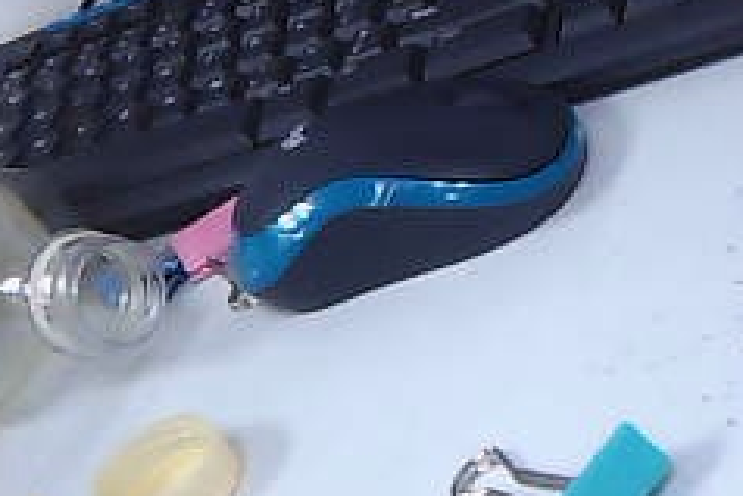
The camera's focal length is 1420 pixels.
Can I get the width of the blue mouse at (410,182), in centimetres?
4.6 centimetres.
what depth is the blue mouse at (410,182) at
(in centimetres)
34.3 centimetres.
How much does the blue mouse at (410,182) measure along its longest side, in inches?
3.6 inches.
